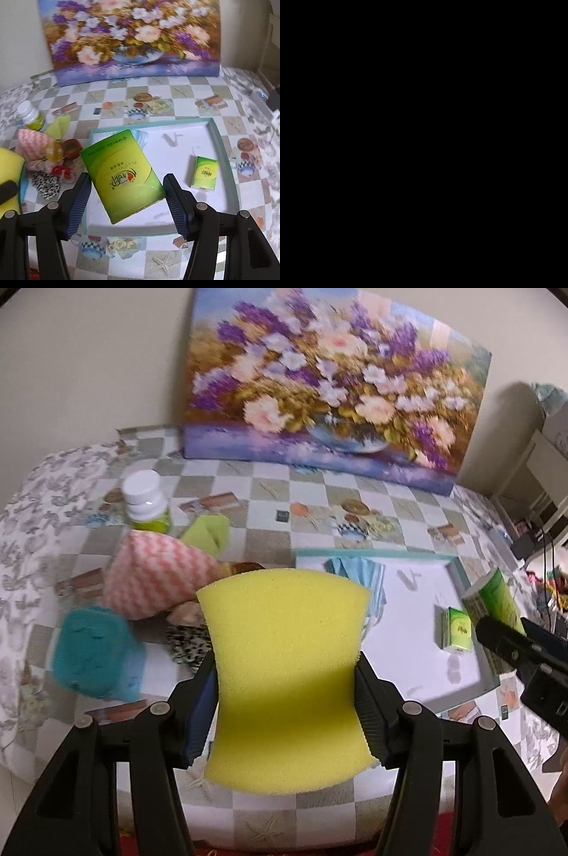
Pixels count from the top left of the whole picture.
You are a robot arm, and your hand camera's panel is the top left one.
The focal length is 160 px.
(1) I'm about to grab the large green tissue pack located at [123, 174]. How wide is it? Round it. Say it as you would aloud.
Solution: four centimetres
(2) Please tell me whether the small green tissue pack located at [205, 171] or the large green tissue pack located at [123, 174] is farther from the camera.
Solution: the small green tissue pack
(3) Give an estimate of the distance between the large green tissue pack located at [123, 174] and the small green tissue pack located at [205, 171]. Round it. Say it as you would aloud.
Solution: twenty-two centimetres
